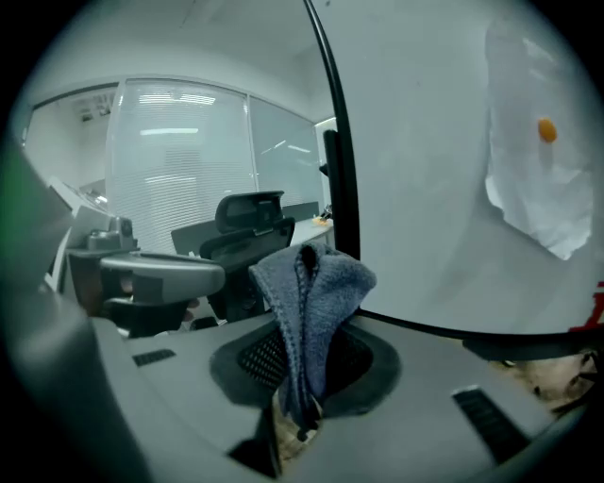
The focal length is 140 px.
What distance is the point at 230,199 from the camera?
1.578 feet

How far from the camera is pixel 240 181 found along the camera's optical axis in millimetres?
1262

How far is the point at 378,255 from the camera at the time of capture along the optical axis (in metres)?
0.21

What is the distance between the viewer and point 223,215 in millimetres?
510

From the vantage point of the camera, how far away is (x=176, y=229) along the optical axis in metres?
0.88

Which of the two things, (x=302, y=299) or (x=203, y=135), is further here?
(x=203, y=135)

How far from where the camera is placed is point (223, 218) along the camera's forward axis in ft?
1.68

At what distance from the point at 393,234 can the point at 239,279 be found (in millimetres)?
741

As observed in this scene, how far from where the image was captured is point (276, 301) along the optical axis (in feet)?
0.25

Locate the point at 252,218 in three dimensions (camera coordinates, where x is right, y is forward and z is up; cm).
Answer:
(-22.9, 56.8, 9.9)

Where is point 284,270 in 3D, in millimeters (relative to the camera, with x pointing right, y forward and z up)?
(-14, 88, -18)

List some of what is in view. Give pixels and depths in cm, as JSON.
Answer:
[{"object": "blue-grey cloth", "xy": [310, 282], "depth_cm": 8.5}]

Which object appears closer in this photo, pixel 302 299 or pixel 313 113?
pixel 302 299

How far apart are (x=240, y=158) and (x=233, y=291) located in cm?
124.2

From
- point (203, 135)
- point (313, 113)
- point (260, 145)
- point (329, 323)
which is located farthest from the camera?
point (313, 113)

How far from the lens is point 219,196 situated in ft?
3.71

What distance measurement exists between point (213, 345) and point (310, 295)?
0.06m

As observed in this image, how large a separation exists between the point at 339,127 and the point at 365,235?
0.567 ft
